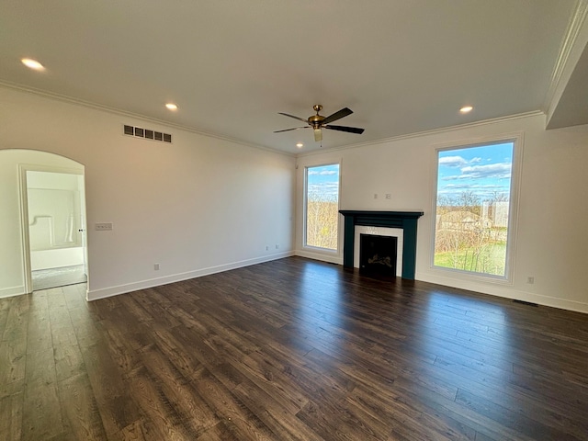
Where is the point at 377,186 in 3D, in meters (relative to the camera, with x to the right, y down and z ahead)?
(1.90, -0.77, 5.40)

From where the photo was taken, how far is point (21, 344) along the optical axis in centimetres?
248

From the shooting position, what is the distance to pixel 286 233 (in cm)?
686

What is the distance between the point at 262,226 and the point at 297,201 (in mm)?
1463

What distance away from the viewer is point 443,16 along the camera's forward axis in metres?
1.85

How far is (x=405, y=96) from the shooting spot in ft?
10.3

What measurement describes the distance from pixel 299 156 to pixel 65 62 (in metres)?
5.07

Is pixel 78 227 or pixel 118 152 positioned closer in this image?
pixel 118 152

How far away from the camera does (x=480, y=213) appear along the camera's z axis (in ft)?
13.9

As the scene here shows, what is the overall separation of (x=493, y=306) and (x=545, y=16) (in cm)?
354

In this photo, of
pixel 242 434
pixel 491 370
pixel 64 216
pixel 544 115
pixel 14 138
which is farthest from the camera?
pixel 64 216

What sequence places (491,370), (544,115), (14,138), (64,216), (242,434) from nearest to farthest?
(242,434), (491,370), (14,138), (544,115), (64,216)

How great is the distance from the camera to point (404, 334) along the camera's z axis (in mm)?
2744

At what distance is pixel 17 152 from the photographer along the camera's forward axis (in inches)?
146

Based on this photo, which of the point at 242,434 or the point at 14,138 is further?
the point at 14,138

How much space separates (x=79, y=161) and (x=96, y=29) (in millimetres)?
2217

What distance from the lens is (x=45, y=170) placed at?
13.1 feet

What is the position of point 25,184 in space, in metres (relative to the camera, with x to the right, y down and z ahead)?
(-4.34, -0.59, 3.81)

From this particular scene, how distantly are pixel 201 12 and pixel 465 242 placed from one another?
5.11 metres

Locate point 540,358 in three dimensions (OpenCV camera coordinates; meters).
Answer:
(2.44, 1.37, 2.33)

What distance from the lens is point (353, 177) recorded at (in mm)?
5777

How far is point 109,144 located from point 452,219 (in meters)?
6.14

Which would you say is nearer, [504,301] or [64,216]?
[504,301]
